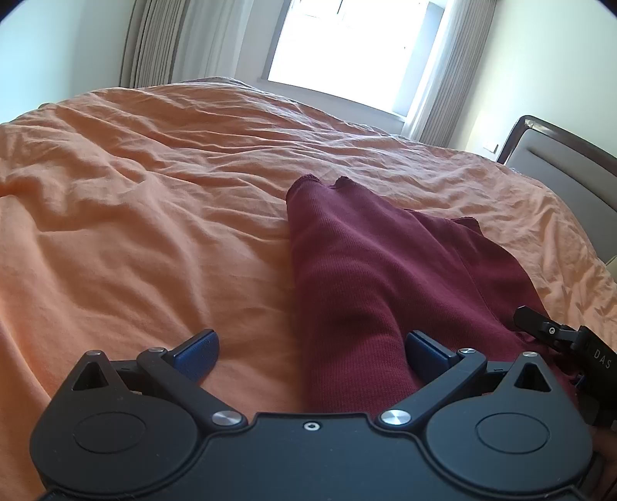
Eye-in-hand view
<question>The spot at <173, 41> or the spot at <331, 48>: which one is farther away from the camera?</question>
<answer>The spot at <331, 48>.</answer>
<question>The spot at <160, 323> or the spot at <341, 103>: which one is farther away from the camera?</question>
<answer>The spot at <341, 103>.</answer>
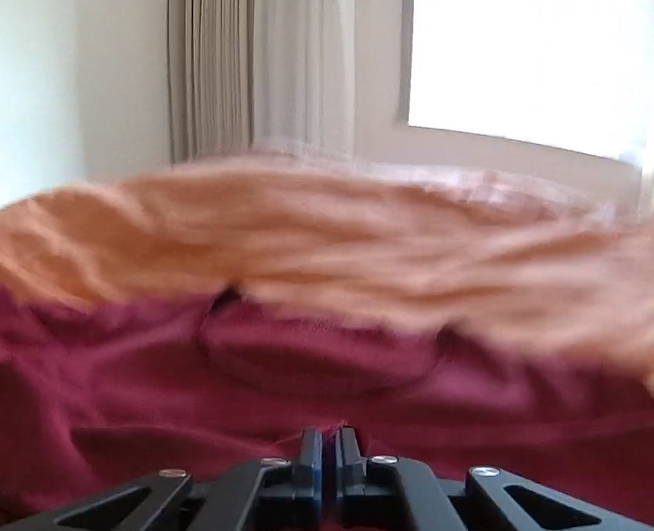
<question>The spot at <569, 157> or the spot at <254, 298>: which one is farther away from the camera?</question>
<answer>The spot at <569, 157>.</answer>
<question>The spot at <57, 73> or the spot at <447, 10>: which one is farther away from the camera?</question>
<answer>The spot at <447, 10>.</answer>
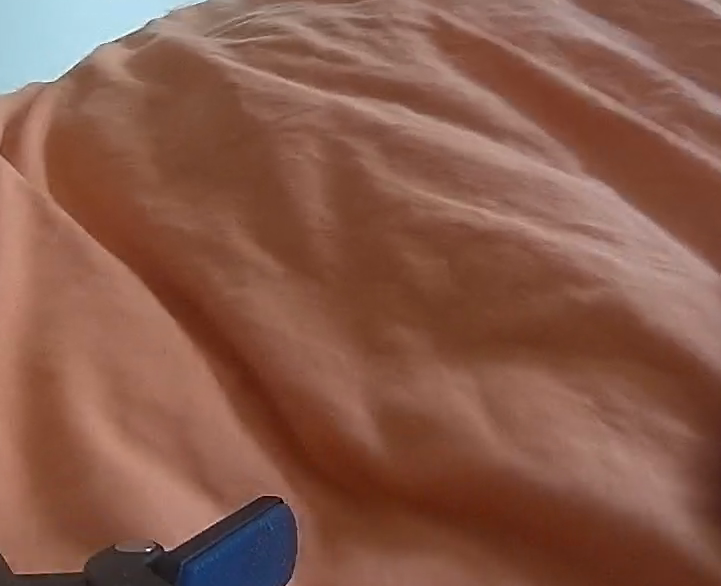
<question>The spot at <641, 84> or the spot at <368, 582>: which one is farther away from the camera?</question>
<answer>The spot at <641, 84>.</answer>
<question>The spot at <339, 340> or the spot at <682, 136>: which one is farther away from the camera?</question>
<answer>The spot at <682, 136>.</answer>
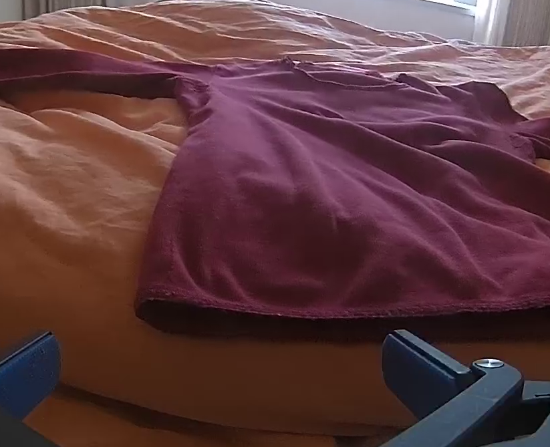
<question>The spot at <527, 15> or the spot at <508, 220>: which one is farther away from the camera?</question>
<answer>The spot at <527, 15>.</answer>
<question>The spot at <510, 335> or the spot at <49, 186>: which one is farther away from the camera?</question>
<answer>The spot at <49, 186>.</answer>
